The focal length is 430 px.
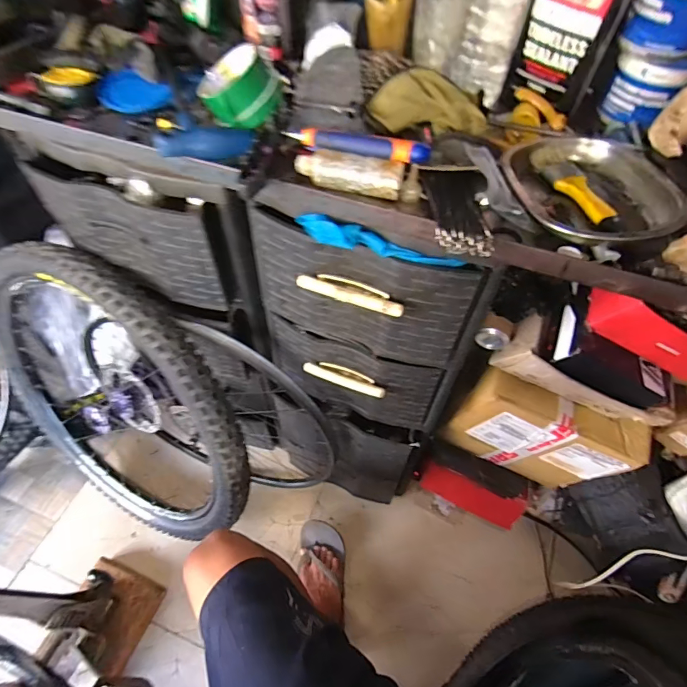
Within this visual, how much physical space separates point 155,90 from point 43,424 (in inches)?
34.14

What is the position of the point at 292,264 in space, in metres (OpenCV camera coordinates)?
(-0.069, -0.104, 0.589)

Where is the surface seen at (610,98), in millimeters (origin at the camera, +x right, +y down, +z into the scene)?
(356, -324, 597)

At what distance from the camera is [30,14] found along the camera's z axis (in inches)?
26.22

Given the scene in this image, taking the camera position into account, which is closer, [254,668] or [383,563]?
[254,668]

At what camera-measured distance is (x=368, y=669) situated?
1.749 feet

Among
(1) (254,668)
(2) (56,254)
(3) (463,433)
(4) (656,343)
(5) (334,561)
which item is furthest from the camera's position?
(5) (334,561)

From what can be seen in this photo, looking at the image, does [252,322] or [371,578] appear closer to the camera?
[252,322]

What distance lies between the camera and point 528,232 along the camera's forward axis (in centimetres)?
46.6

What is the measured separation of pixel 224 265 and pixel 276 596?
0.472 m

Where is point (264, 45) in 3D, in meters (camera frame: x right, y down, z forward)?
(-0.112, -0.418, 0.638)

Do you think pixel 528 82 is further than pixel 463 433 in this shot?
No

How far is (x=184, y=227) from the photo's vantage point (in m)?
0.587

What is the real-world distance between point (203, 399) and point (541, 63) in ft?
2.185

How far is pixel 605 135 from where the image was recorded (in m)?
0.592

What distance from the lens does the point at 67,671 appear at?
0.771 metres

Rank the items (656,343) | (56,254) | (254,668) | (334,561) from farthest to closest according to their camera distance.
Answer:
(334,561) > (56,254) > (656,343) > (254,668)

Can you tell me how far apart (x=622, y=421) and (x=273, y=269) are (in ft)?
2.078

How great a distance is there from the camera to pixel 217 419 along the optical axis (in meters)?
0.697

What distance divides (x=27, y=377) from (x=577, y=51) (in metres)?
1.226

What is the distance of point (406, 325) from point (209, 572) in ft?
1.454

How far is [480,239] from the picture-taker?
413 mm

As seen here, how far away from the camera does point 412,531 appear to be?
3.531ft
